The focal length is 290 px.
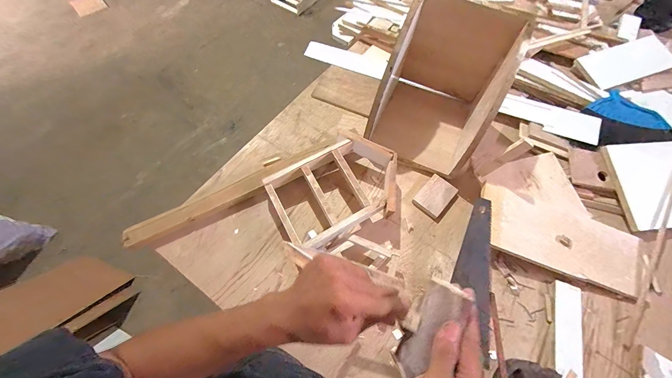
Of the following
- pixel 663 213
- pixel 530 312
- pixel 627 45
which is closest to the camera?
pixel 530 312

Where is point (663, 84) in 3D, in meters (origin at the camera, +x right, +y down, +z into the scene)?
(1.157, -0.371, 1.007)

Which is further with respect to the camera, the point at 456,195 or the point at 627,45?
the point at 627,45

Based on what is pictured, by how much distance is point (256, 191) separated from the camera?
78.2 cm

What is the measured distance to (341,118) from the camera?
36.67 inches

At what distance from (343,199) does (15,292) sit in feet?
4.500

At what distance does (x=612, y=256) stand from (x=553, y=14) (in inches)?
41.60

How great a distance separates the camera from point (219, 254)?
732 millimetres

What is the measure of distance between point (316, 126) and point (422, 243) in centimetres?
48.7

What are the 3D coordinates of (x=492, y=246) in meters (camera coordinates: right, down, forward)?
(0.398, 0.147, 0.725)

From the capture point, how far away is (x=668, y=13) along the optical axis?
1.091 m

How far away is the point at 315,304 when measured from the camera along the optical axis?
29.4 cm

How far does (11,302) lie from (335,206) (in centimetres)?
133.5

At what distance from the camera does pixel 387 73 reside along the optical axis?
71.9cm

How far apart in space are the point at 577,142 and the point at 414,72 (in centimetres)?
54.8

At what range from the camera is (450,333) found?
28.0 centimetres

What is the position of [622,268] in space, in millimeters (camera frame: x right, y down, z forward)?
(705, 197, 702)

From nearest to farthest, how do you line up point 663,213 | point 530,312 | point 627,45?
1. point 530,312
2. point 663,213
3. point 627,45

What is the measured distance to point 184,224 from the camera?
0.746 metres

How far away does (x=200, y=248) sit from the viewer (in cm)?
74.4

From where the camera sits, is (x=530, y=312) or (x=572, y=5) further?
(x=572, y=5)

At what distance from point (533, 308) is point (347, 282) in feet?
2.124
